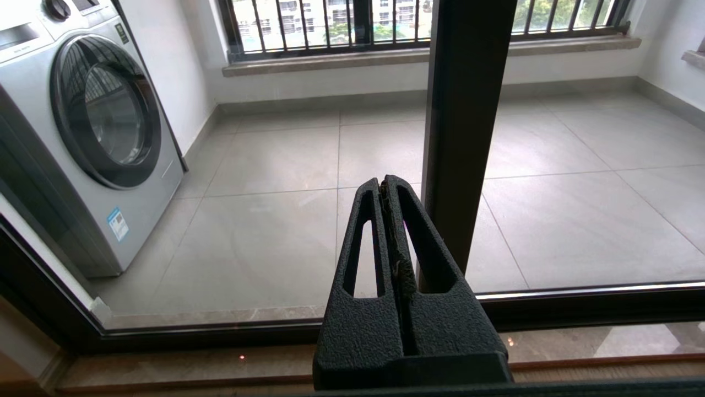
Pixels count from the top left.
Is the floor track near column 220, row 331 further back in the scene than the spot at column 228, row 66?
No.
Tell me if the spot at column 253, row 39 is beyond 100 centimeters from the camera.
Yes.
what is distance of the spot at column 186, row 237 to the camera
126.7 centimeters.
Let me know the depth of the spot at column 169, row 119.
147.7 centimeters.
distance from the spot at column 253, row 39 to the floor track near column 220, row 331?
165.5 centimeters.
